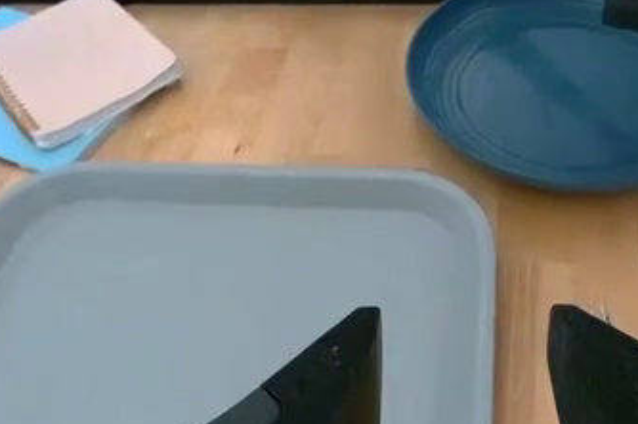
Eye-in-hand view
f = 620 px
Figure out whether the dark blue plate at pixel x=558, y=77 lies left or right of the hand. Right.
